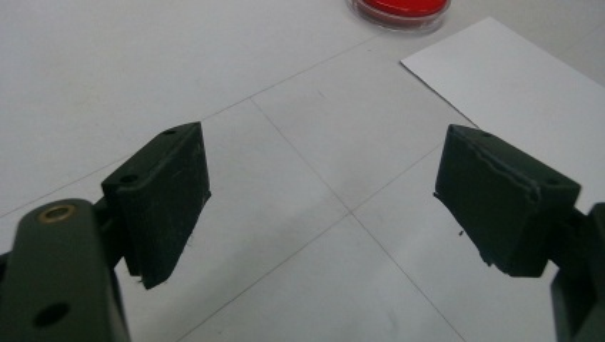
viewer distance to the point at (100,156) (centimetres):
15.5
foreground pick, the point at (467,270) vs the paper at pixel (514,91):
point at (467,270)
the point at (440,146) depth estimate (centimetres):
17.6
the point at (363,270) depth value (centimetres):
13.7
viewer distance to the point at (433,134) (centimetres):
18.0
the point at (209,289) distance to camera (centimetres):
12.7
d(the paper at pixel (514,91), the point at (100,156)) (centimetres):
25.2
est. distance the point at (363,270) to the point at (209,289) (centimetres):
6.6
